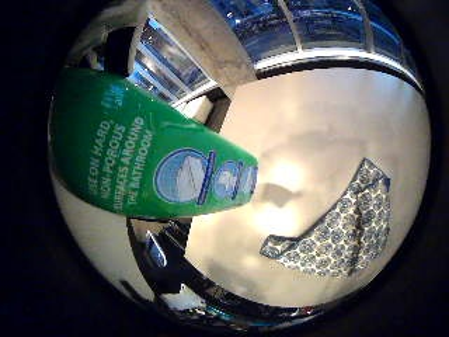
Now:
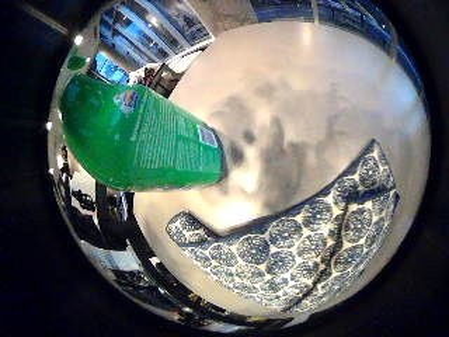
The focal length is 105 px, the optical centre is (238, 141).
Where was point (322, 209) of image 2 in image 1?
[346, 202]
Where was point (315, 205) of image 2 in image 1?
[342, 201]
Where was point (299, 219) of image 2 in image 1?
[337, 210]
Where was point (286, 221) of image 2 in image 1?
[332, 213]
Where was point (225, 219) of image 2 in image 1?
[299, 228]
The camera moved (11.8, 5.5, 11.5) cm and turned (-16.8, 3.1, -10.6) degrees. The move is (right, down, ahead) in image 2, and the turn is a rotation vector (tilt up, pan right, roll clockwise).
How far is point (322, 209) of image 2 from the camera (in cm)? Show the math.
Same point in image 1: (346, 202)
Lens distortion: too large to triangulate
Depth by eye ≈ 8.3 cm
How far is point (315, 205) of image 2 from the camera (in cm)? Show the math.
Same point in image 1: (342, 201)
Lens distortion: too large to triangulate
Depth by eye ≈ 9.0 cm
